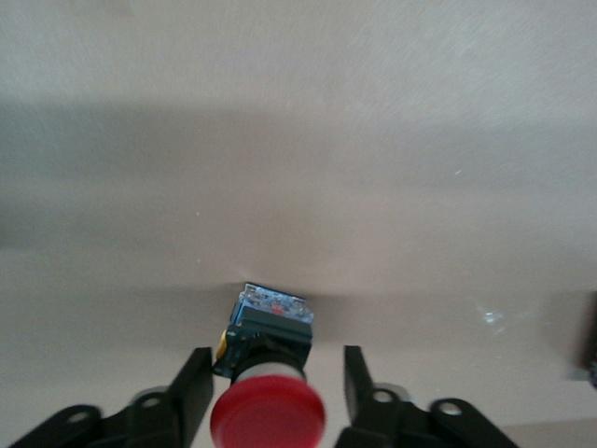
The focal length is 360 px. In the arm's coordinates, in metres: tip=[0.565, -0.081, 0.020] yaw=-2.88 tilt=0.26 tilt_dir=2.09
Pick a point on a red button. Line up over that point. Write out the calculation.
Red button: pixel (269, 369)
Going straight down, the gripper lands at: (277, 325)
Offset right in the image: about -0.003 m
Offset up in the image: about 0.025 m (measured parallel to the ground, though from here the point appears below the landing spot)
Image right, in the arm's axes = (cos(yaw), sin(yaw)) = (cos(-2.88), sin(-2.88)) = (-0.966, -0.259)
Image up, in the arm's axes = (-sin(yaw), cos(yaw)) = (0.259, -0.966)
Move = offset right * image right + offset up * image up = -0.003 * (-0.966, -0.259) + 0.025 * (0.259, -0.966) = (0.009, -0.023) m
Goal = tip + move = (0.565, -0.081) + (0.009, -0.023) = (0.574, -0.104) m
Distance to move = sqrt(0.009^2 + (-0.023)^2) = 0.025 m
Lined up to begin with (within 0.02 m)? 0.025 >= 0.02, so no
